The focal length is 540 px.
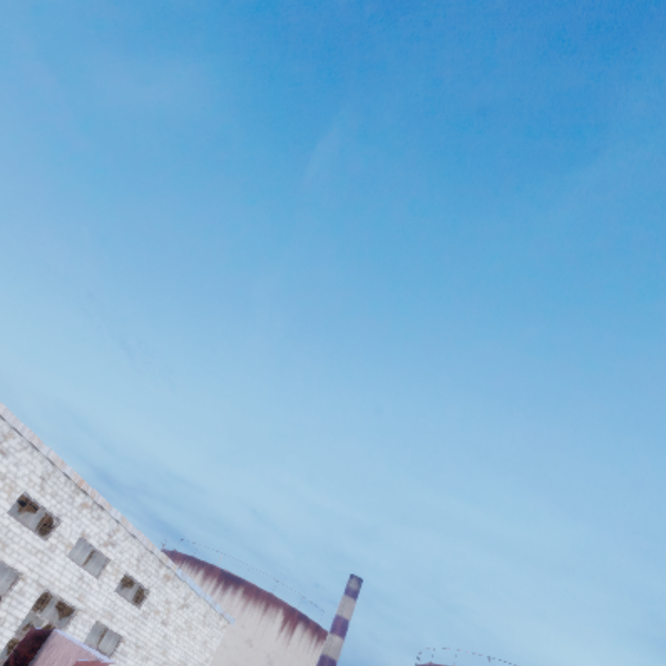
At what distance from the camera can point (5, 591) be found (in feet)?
75.7

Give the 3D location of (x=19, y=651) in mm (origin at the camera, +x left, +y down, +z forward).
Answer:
(4800, 4825, 8111)

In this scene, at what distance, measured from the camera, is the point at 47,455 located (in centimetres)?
2354

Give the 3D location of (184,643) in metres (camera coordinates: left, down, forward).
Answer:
(9.67, 19.86, 34.86)

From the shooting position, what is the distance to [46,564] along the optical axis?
24536 mm

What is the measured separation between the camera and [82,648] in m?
7.03

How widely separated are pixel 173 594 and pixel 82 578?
8.09 m

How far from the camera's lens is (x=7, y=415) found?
21581 millimetres

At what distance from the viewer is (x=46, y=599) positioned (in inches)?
1312

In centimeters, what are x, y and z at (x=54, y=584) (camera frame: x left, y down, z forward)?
(1322, 1180, 2509)

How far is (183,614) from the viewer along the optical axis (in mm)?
34365

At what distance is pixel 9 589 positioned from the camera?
2315cm

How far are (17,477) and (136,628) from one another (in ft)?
43.9

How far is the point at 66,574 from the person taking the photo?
1010 inches
